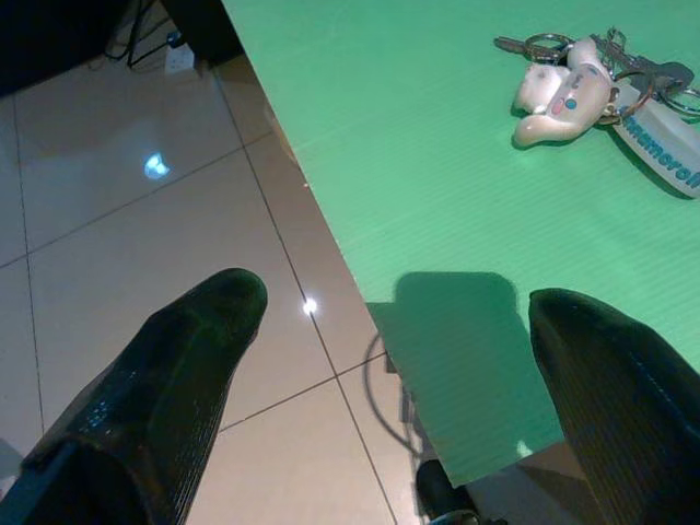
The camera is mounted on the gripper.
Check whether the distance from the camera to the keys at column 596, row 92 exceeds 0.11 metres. Yes.
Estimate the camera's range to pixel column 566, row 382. Around 0.085 metres.
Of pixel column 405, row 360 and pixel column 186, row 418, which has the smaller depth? Pixel column 186, row 418.
